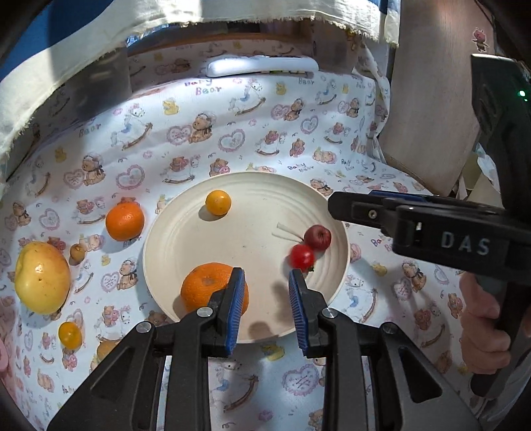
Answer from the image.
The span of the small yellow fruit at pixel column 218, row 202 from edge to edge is 28 millimeters.
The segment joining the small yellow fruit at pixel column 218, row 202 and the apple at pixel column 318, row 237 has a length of 109 millimeters.
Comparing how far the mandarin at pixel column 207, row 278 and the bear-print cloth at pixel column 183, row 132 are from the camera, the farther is the bear-print cloth.
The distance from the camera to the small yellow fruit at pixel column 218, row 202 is 214 millimeters.
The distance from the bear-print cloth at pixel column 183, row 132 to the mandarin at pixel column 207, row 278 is 155 millimeters.
